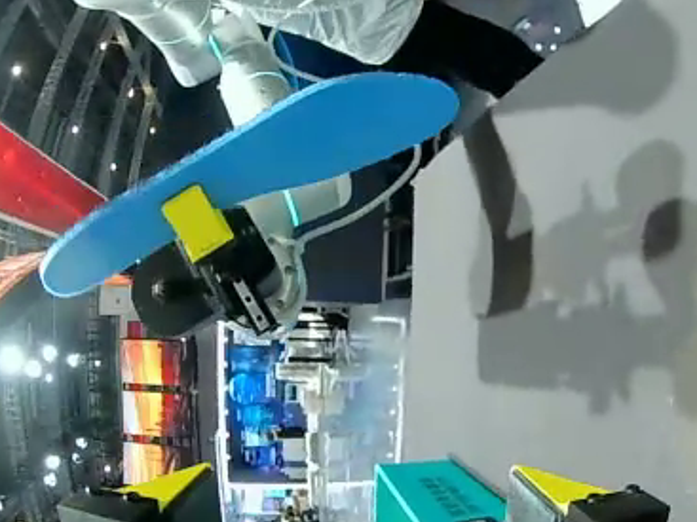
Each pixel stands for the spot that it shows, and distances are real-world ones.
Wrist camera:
Q: What's the straight distance from the spot at pixel [179, 304] over to the spot at pixel [48, 228]? A rough figure will do. Tell me briefly.
A: Around 556 cm.
Q: What's the front-to-back distance from the spot at pixel [179, 304] to the spot at pixel [103, 340], relative to the camera? A rough figure will do. Tell me briefly.
A: 591 cm, approximately.
Q: Roughly how far is the spot at pixel [620, 285] from the spot at pixel [111, 416] in the actual scene? A rough figure will do. Tell me briefly.
A: About 780 cm apart.
Q: Say the depth of the spot at pixel [194, 505]. A rough figure will do. Tell me briefly.
A: Depth: 8 cm.
Q: Out of the spot at pixel [128, 46] and the spot at pixel [48, 228], which one is the farther away? Tell me briefly.
A: The spot at pixel [128, 46] is farther.
